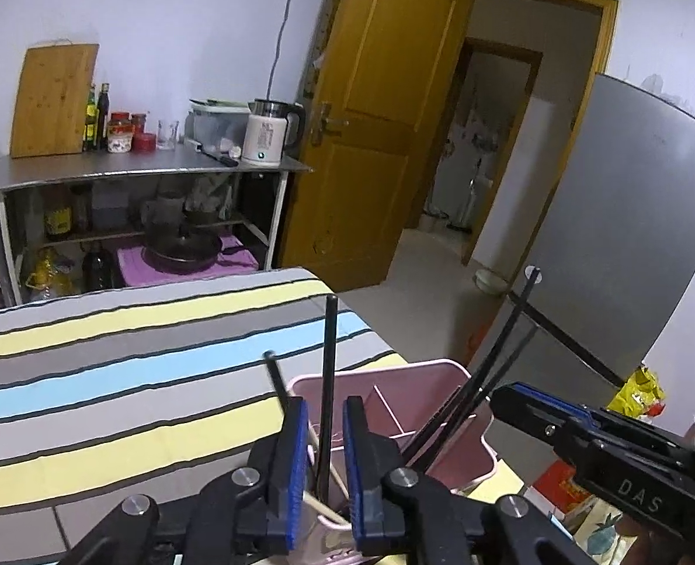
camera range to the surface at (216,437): 12.1 inches
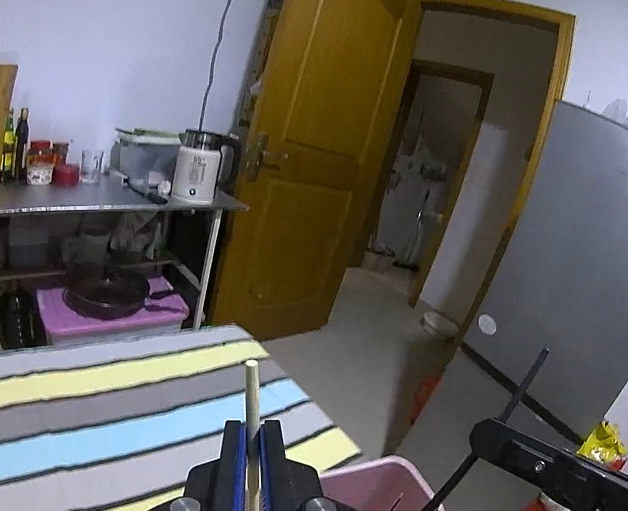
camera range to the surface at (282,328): 77.5 inches
